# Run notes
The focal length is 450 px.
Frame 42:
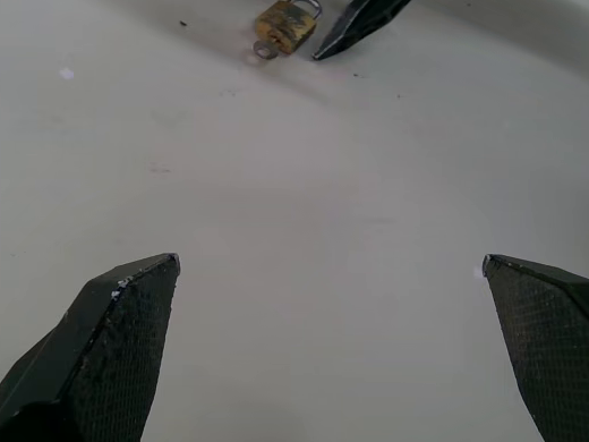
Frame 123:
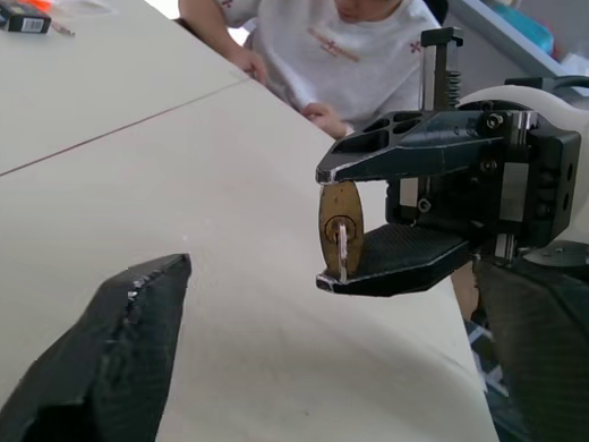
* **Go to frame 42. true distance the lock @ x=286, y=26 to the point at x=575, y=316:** 185 mm
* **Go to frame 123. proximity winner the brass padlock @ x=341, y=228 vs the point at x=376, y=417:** the brass padlock @ x=341, y=228
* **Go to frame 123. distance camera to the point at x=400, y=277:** 142 mm
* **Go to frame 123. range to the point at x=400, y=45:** 910 mm
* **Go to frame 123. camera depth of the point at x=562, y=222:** 150 mm
